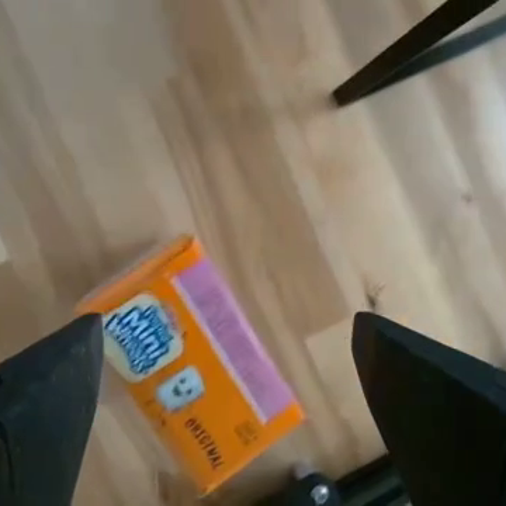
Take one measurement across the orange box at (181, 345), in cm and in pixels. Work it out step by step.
Physical size ≈ 7.1 cm
Opposite edges: (130, 268), (256, 458)
Apparent size = √((256 - 130)² + (458 - 268)²) = 228 px
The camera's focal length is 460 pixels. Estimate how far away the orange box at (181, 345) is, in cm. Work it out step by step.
Depth = focal length × physical size / apparent size = 460 × 7.1 / 228 = 14.3 cm
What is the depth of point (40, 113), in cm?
24.6
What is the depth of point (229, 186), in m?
0.260
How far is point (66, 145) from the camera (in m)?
0.248
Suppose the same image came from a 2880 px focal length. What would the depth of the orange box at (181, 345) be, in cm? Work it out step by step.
Depth = focal length × physical size / apparent size = 2880 × 7.1 / 228 = 89.7 cm
